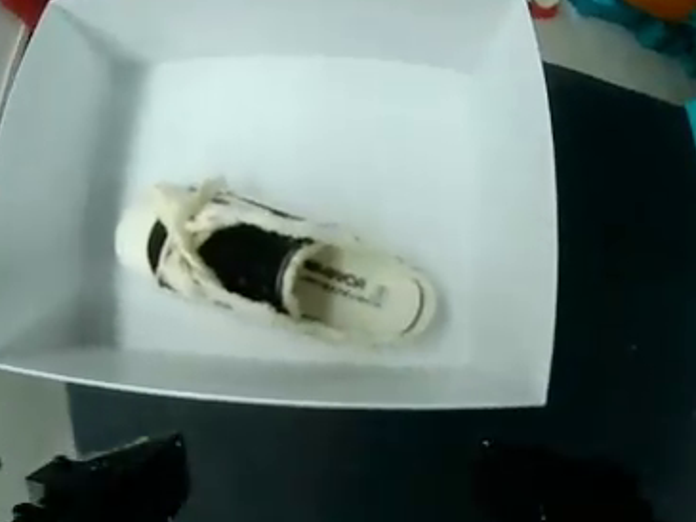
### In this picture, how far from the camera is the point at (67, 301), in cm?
30.4 centimeters.

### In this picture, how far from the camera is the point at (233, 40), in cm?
33.0 centimeters.

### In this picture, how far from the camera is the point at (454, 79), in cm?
36.5 centimeters.

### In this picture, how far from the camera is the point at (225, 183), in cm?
34.3 centimeters.

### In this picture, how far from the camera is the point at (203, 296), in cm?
25.8 centimeters.

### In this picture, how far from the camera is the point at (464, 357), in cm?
33.9 centimeters.

